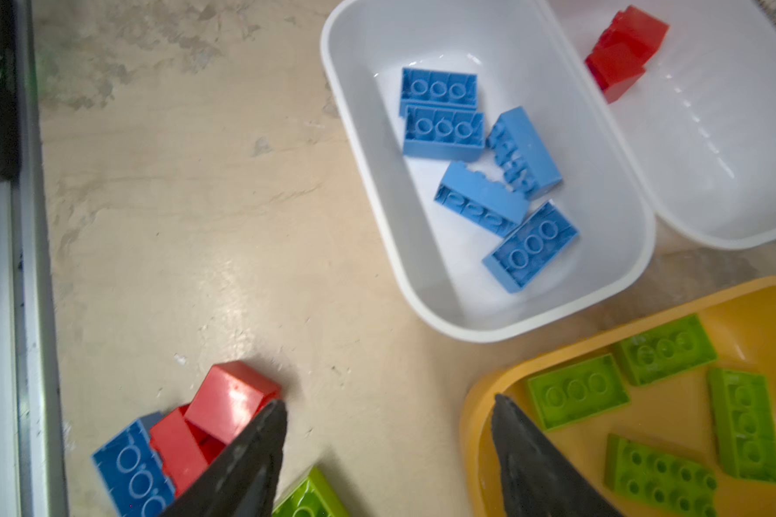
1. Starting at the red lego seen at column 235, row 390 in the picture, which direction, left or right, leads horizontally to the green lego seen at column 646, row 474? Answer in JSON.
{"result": "right"}
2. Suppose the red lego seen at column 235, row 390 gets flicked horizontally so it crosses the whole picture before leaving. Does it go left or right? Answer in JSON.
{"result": "right"}
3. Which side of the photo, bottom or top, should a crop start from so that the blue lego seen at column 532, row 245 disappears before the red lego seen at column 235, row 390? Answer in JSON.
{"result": "top"}
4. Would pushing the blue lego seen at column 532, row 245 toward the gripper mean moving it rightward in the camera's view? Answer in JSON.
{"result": "no"}
